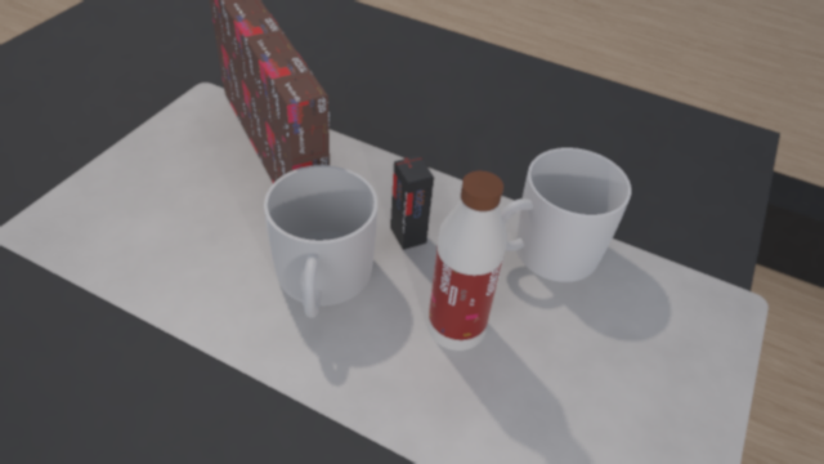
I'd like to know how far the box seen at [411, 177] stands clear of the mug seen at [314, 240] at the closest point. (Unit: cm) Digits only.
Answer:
3
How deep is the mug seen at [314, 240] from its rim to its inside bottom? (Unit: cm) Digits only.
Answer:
8
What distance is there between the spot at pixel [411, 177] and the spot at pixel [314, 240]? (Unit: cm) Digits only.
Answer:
12
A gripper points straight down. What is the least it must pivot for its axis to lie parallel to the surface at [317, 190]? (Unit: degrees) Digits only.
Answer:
1
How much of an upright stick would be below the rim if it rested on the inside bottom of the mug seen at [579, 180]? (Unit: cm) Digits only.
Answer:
9
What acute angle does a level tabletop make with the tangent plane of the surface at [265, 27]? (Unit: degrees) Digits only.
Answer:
0
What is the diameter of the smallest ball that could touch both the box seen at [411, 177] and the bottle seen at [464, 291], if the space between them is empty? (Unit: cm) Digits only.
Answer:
7
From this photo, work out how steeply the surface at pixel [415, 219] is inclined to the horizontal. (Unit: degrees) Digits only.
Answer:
90
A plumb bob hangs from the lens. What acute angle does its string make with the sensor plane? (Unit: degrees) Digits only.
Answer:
46
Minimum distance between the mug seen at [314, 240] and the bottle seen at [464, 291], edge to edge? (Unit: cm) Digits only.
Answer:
6
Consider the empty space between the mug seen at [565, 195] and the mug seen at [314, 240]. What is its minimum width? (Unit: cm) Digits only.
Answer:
11
